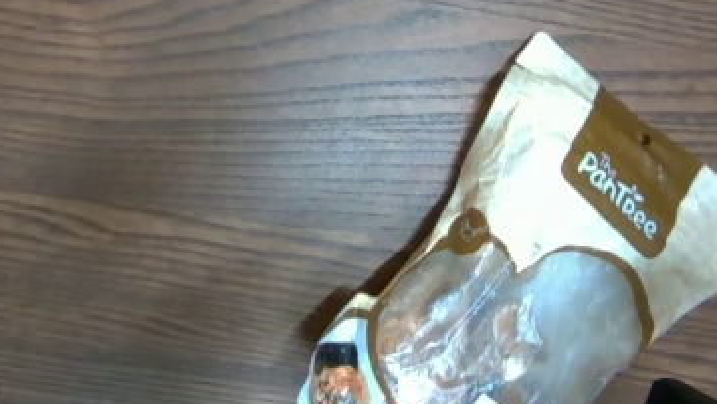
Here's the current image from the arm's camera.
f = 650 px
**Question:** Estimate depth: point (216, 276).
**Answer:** 32.2 cm.

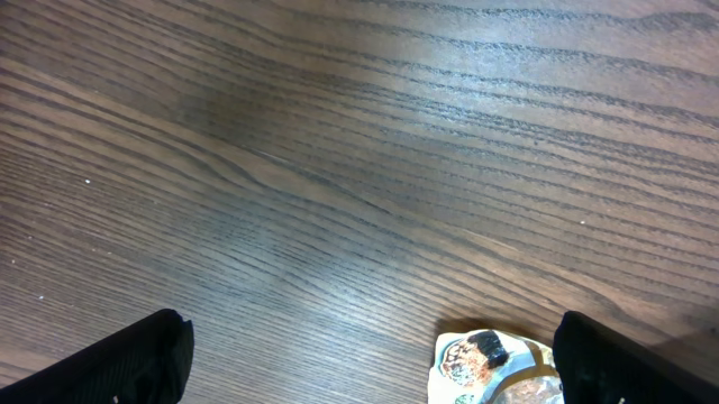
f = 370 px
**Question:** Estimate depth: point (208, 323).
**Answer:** 20.0 cm.

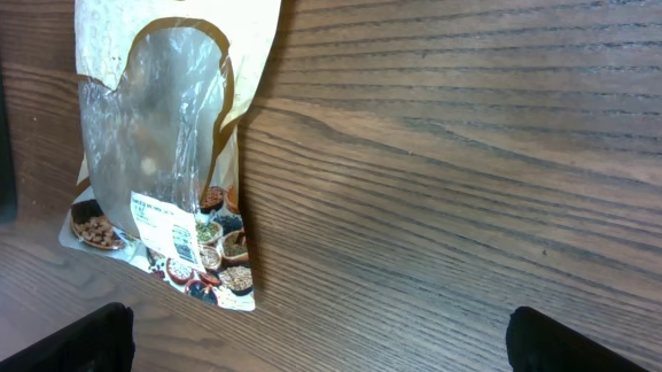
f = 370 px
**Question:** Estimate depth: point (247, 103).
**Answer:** 18.4 cm.

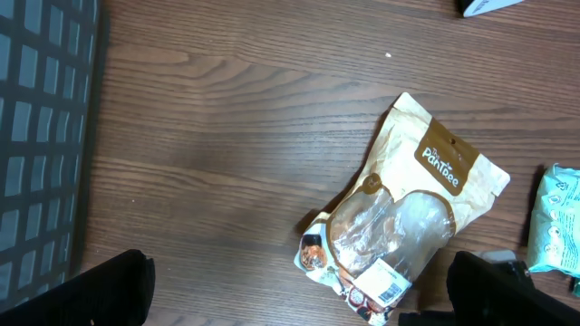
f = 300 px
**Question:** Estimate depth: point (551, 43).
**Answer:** 34.5 cm.

